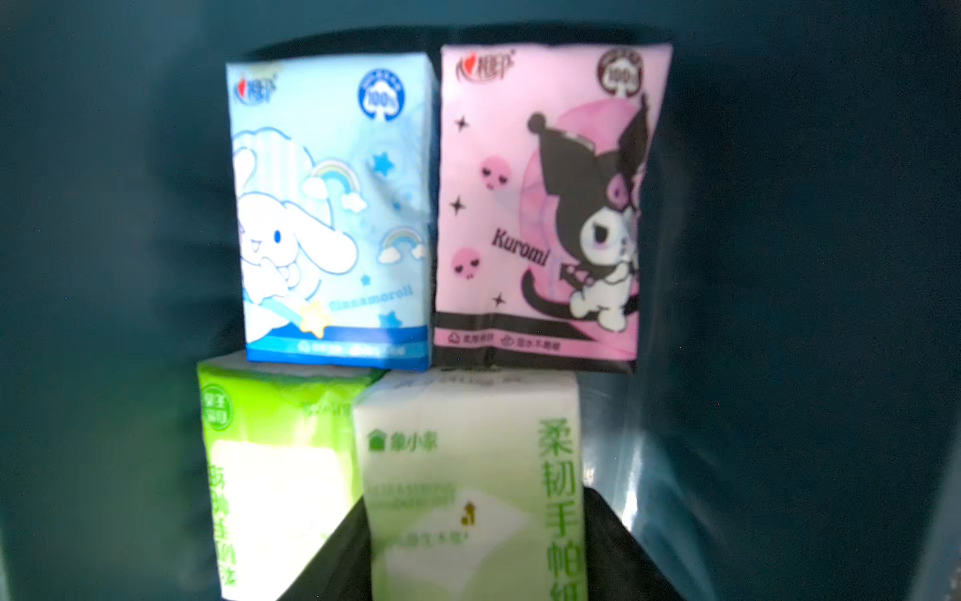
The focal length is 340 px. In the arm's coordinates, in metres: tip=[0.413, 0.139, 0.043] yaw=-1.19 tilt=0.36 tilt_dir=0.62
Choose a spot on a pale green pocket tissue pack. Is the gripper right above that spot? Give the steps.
Pale green pocket tissue pack: pixel (469, 457)
Spot straight below the gripper: (477, 501)
Error right in the image ≈ 0.000 m
Error up in the image ≈ 0.024 m
Image right, in the arm's axes = (cos(yaw), sin(yaw)) = (cos(-1.19), sin(-1.19)) = (0.372, -0.928)
Image up, in the arm's axes = (-sin(yaw), cos(yaw)) = (0.928, 0.372)
Move = error right × image right + error up × image up = 0.000 × (0.372, -0.928) + 0.024 × (0.928, 0.372) = (0.022, 0.009) m
New position = tip + move = (0.413, 0.139) + (0.022, 0.009) = (0.435, 0.148) m
Length of the move = √(0.022² + 0.009²) = 0.024 m
Lined up (within 0.02 m)? 0.024 ≥ 0.02, so no
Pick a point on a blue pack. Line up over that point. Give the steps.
Blue pack: pixel (334, 209)
Spot straight below the gripper: (477, 501)
Error right in the image ≈ -0.036 m
Error up in the image ≈ 0.074 m
Image right, in the arm's axes = (cos(yaw), sin(yaw)) = (cos(-1.19), sin(-1.19)) = (0.372, -0.928)
Image up, in the arm's axes = (-sin(yaw), cos(yaw)) = (0.928, 0.372)
Move = error right × image right + error up × image up = -0.036 × (0.372, -0.928) + 0.074 × (0.928, 0.372) = (0.055, 0.061) m
New position = tip + move = (0.413, 0.139) + (0.055, 0.061) = (0.468, 0.200) m
Length of the move = √(0.055² + 0.061²) = 0.082 m
Lined up to begin with (within 0.02 m)? 0.082 ≥ 0.02, so no
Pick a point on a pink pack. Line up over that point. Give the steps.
Pink pack: pixel (541, 209)
Spot straight below the gripper: (477, 501)
Error right in the image ≈ 0.015 m
Error up in the image ≈ 0.074 m
Image right, in the arm's axes = (cos(yaw), sin(yaw)) = (cos(-1.19), sin(-1.19)) = (0.372, -0.928)
Image up, in the arm's axes = (-sin(yaw), cos(yaw)) = (0.928, 0.372)
Move = error right × image right + error up × image up = 0.015 × (0.372, -0.928) + 0.074 × (0.928, 0.372) = (0.074, 0.014) m
New position = tip + move = (0.413, 0.139) + (0.074, 0.014) = (0.487, 0.153) m
Length of the move = √(0.074² + 0.014²) = 0.075 m
Lined up to begin with (within 0.02 m)? 0.075 ≥ 0.02, so no
